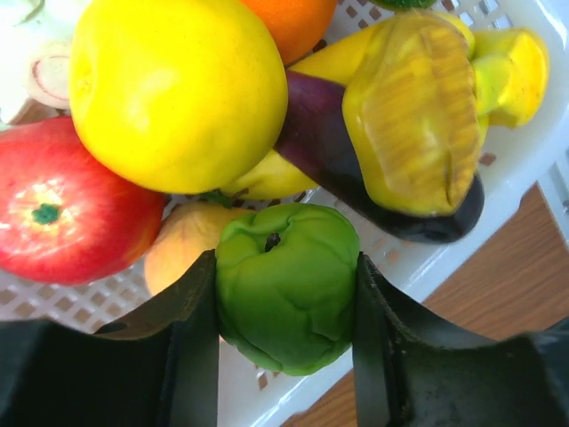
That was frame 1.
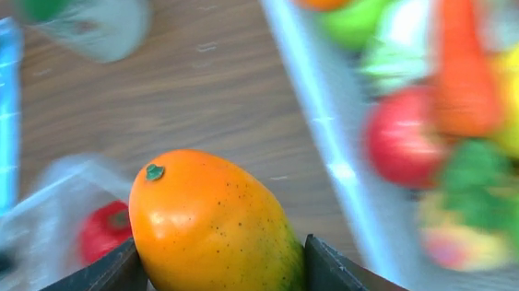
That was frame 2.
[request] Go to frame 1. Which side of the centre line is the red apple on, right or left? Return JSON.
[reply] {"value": "left"}
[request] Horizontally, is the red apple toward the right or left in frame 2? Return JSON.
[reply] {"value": "right"}
